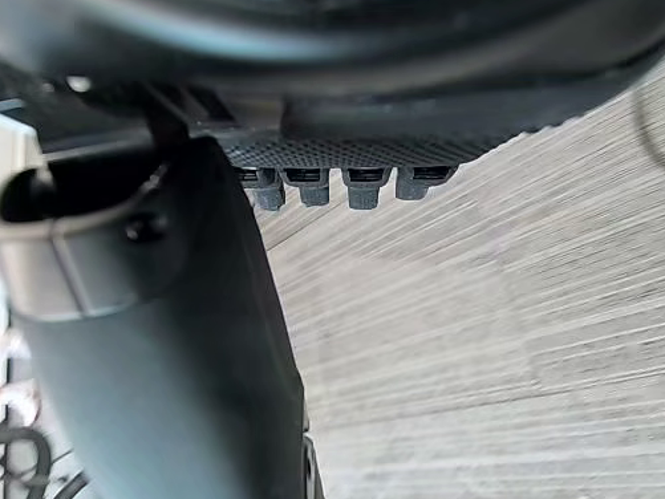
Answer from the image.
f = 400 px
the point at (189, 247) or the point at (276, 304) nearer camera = point at (189, 247)
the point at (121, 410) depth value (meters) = 0.054
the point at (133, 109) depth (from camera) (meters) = 0.052
